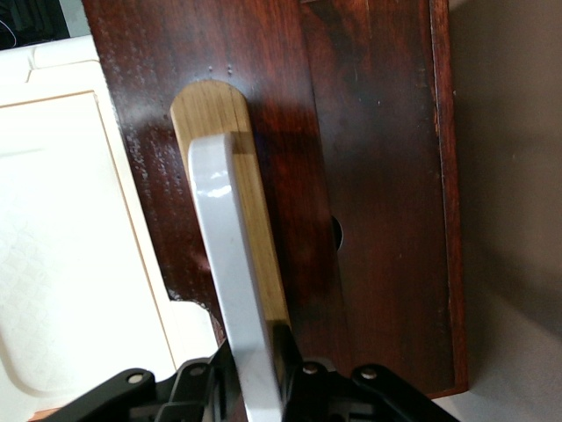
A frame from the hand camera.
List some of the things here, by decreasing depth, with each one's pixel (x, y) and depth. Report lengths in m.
white panel: [78, 309], 0.275 m
dark wooden cabinet: [350, 102], 0.237 m

